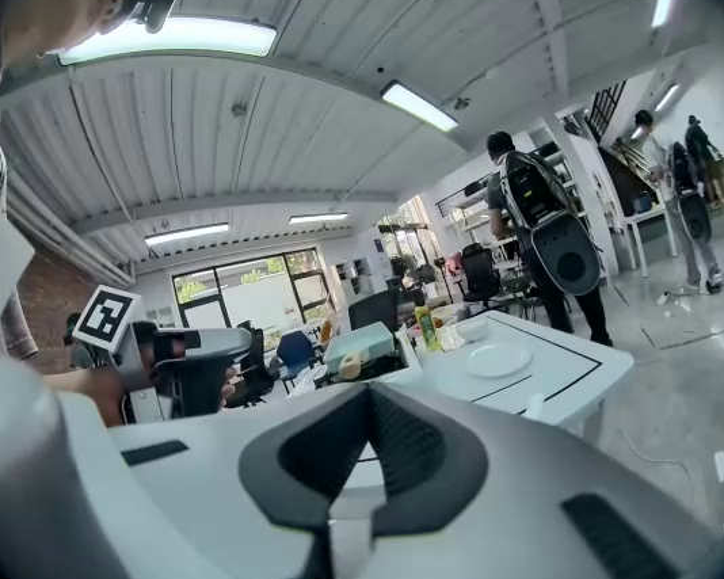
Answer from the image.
Q1. What's the camera depth reading for the spot at pixel (522, 301)? Round it.
A1. 1.8 metres

Q2. What distance separates the spot at pixel (366, 148) from the camera? Round it.
A2. 2.5 metres

Q3. Is the spot at pixel (378, 168) more distant from the camera than 1.4 metres?
A3. yes

Q4. Tell me the distance from the camera to the spot at pixel (446, 338). Round it.
A4. 0.6 metres

Q5. Depth estimate for the spot at pixel (434, 99), please. Round it.
A5. 1.7 metres

Q6. depth from camera for the spot at pixel (278, 233)
Round it.
A6. 4.4 metres

